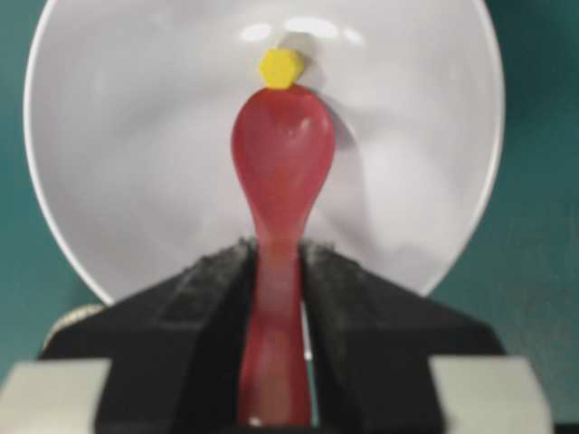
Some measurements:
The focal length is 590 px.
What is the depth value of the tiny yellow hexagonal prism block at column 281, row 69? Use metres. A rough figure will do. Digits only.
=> 0.20
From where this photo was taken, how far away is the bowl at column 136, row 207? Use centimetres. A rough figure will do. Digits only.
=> 21
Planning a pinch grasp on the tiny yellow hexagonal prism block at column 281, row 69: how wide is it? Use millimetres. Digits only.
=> 16
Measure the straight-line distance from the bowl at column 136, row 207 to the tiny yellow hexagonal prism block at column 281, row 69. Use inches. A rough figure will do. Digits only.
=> 3
